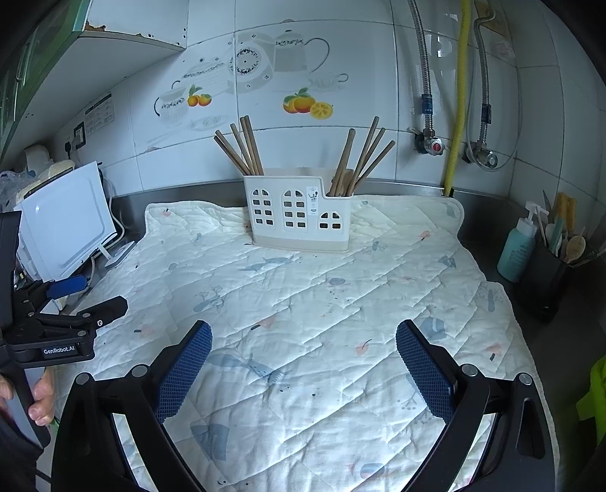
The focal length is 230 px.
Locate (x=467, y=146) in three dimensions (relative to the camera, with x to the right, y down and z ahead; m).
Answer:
(0.351, -0.236, 0.361)

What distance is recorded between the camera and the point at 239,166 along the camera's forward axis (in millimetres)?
380

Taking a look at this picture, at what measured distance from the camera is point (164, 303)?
31.8 centimetres

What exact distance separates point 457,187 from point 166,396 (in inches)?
22.48

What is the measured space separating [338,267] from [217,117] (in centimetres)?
40.8

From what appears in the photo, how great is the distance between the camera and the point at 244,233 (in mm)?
505

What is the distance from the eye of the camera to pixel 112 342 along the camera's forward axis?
0.240 m

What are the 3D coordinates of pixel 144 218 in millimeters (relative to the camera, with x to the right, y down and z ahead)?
(-469, -116, 571)

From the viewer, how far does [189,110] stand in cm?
41.2

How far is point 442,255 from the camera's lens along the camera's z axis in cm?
39.8

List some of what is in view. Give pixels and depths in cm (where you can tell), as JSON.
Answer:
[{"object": "steel desk", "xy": [492, 212], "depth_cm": 40.9}, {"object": "teal pump bottle", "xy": [517, 250]}, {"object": "utensil holder", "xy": [299, 214], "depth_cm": 40.1}, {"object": "quilted cloth", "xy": [322, 303], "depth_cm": 31.6}]

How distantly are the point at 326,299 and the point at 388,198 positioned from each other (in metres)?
0.253

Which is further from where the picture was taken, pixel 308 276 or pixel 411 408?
pixel 308 276

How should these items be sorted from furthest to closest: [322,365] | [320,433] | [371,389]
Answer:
[322,365], [371,389], [320,433]

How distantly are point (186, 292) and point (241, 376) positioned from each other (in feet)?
0.595

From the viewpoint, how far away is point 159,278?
0.372 meters

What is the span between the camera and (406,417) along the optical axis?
0.553 feet

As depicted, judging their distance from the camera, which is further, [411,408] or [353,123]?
[353,123]
